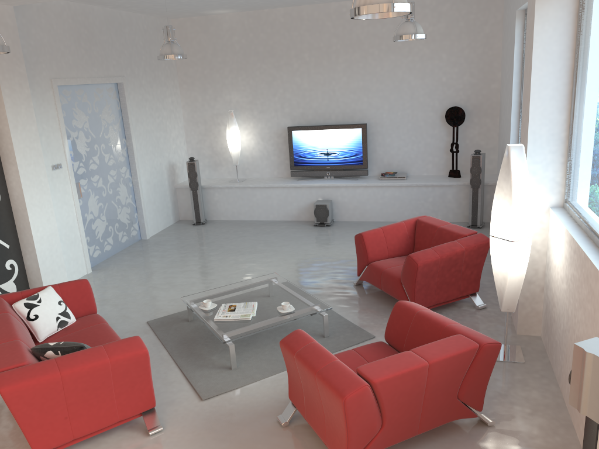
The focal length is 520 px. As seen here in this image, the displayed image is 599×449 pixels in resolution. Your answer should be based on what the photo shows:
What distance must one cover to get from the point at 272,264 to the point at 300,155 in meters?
2.72

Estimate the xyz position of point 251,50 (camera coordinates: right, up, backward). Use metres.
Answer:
(-0.82, 3.00, -8.93)

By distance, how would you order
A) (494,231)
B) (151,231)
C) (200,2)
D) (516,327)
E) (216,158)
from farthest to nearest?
(216,158) > (151,231) > (200,2) > (516,327) > (494,231)

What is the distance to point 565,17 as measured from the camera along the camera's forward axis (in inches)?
155

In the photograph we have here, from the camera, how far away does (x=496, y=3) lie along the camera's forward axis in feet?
25.5

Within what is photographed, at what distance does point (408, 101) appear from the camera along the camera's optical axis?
8.51m

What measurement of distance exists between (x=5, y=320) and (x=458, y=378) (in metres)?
3.33

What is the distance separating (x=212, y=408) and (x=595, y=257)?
2.86 m

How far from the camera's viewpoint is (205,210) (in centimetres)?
935

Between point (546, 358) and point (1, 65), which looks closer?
point (546, 358)

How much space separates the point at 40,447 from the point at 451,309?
381 cm

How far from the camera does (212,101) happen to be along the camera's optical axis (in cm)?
937

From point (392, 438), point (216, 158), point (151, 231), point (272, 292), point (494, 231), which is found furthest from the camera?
point (216, 158)

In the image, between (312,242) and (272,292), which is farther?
(312,242)

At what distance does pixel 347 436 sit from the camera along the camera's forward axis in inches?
116

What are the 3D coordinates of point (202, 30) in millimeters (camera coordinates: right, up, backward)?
(-1688, 3382, -9047)

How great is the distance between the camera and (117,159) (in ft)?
25.7

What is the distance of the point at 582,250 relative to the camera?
3.34 m

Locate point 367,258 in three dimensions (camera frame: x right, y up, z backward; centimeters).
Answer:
(74, -37, -568)

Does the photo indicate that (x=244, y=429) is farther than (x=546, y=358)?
No

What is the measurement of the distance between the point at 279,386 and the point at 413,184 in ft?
16.1

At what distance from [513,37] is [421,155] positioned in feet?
8.11

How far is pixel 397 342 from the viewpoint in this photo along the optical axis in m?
3.86
